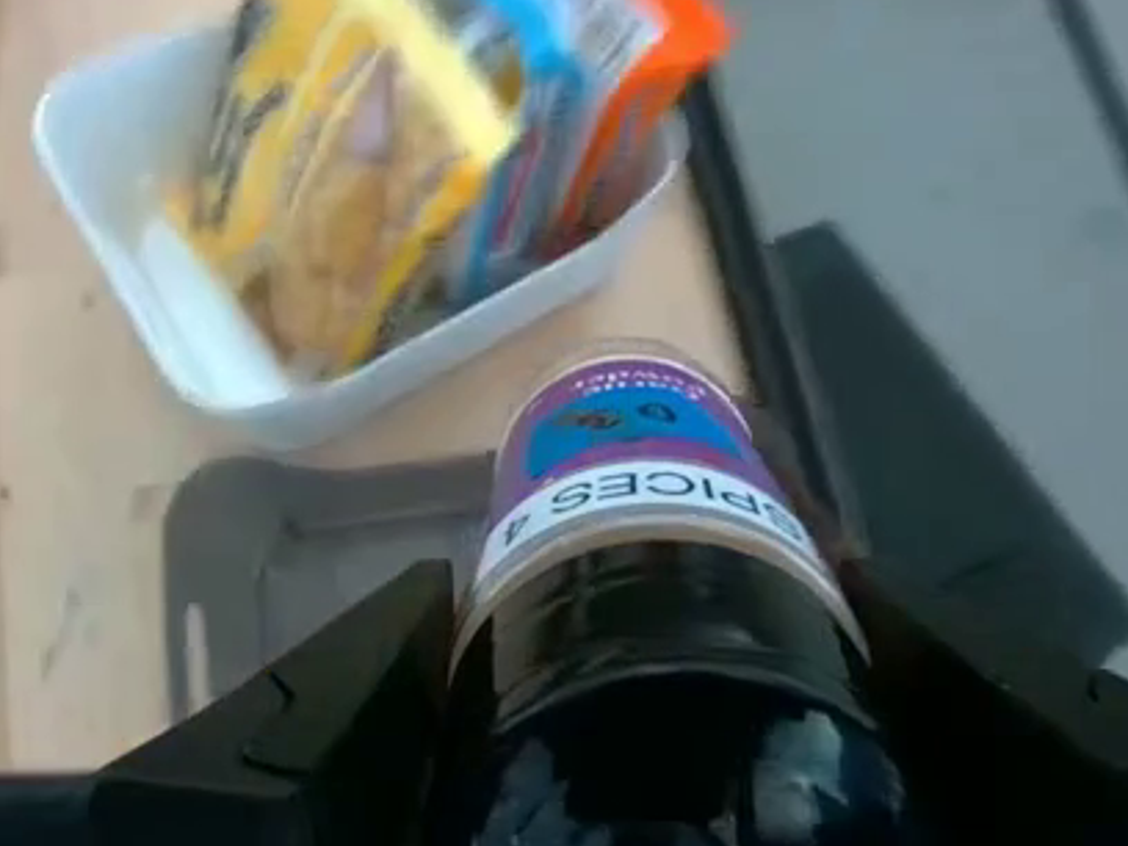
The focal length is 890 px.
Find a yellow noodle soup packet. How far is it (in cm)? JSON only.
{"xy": [360, 128], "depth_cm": 28.7}
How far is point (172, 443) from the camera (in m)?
0.351
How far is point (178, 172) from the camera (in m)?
0.344
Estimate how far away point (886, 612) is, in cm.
9.2
